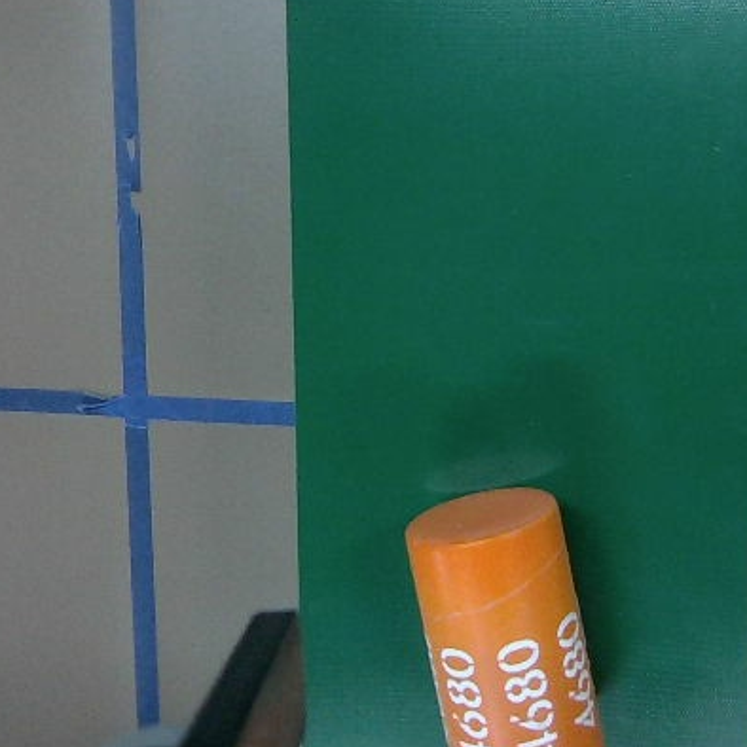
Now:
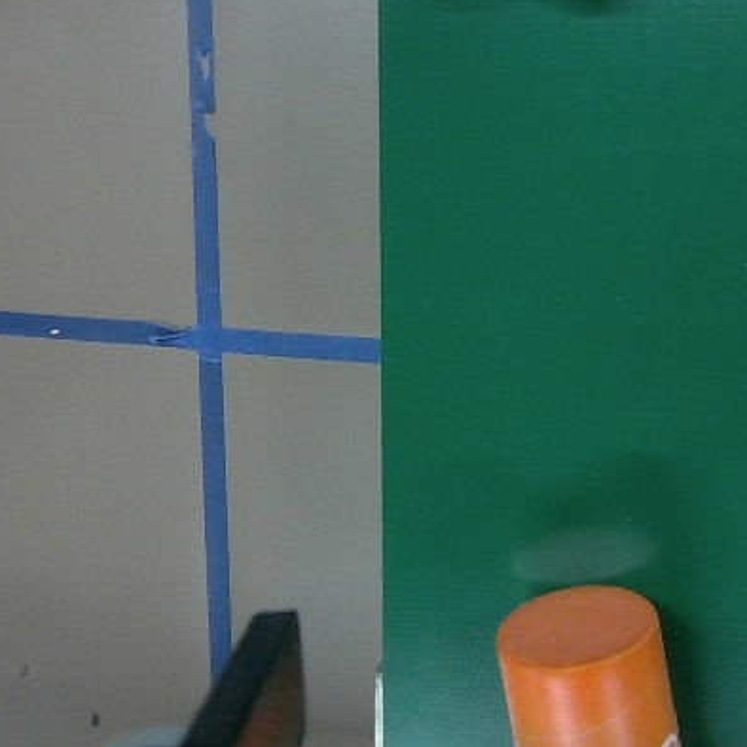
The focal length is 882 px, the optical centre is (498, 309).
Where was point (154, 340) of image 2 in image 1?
[81, 409]
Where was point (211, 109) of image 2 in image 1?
[137, 187]
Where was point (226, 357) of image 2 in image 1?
[152, 424]
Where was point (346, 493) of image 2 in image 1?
[270, 553]
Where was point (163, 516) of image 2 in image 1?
[90, 581]
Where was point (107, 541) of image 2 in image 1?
[33, 608]
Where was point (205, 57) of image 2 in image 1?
[131, 140]
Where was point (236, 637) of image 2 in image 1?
[163, 699]
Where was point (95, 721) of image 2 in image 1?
out of view
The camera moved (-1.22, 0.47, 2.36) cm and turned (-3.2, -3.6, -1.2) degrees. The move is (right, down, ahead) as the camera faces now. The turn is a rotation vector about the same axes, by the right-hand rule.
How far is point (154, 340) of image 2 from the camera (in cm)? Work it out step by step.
Match in image 1: (81, 409)
Lens distortion: small
Without the rotation = (81, 409) rotated by (3.2, 3.6, 1.2) degrees = (147, 349)
Disparity in y = 349 - 340 = 9 px, too small to triangulate
Depth: about 35.3 cm
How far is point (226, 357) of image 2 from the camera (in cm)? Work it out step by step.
Match in image 1: (152, 424)
Lens distortion: small
Without the rotation = (152, 424) rotated by (3.2, 3.6, 1.2) degrees = (214, 366)
Disparity in x = 214 - 226 = -12 px
Pixels from centre = 214 - 498 = -284 px
Depth = (focal length * move right - pixels from centre * move ahead) / disparity = (882 * (-1.22) - (-284) * 2.36) / (-12) = (-1076.04 - (-670.24)) / (-12) = -405.8 / (-12) = 33.8 cm
